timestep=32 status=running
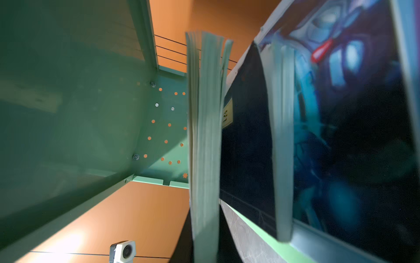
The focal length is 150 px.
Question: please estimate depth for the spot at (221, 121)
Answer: Looks like 0.071m.

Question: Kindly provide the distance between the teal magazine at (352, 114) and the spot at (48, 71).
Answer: approx 0.144m

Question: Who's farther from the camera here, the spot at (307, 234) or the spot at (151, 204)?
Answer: The spot at (151, 204) is further.

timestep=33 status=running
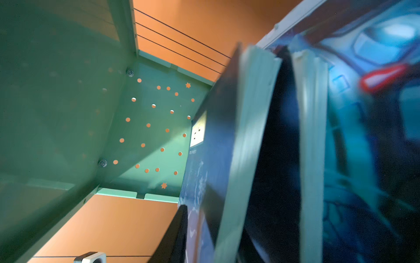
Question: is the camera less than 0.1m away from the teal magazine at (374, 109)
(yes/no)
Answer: Yes

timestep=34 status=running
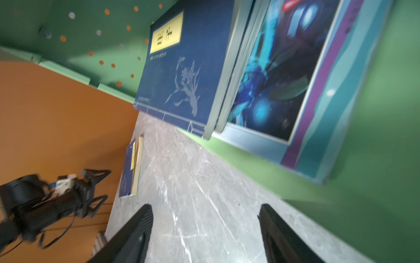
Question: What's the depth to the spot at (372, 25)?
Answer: 0.076m or so.

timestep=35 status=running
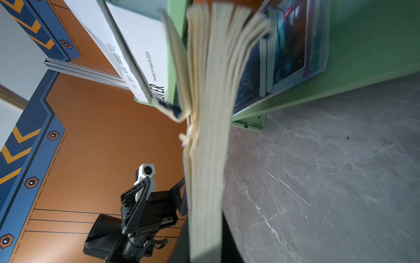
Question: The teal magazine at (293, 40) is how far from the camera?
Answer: It's 0.188m away.

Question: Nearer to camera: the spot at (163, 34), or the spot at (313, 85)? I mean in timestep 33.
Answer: The spot at (313, 85) is nearer.

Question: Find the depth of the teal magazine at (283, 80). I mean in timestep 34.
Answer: Somewhere near 0.104m.

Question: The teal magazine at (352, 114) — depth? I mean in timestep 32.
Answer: Somewhere near 0.067m.

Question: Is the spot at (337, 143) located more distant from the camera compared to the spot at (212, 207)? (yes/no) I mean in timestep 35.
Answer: Yes

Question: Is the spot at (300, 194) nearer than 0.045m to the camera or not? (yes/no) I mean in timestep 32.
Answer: No

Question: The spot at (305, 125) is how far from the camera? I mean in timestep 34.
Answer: 0.090m from the camera.

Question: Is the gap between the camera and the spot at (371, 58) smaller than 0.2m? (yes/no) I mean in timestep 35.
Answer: Yes

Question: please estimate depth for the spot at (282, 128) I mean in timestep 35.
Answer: 0.360m from the camera.

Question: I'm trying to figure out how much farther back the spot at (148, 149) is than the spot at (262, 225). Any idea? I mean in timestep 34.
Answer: Approximately 0.413m.

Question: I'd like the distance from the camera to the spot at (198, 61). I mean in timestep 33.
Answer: Roughly 0.432m.

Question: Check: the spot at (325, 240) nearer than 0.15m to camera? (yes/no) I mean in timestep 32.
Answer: Yes

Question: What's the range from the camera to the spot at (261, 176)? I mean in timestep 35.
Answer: Looks like 0.402m.

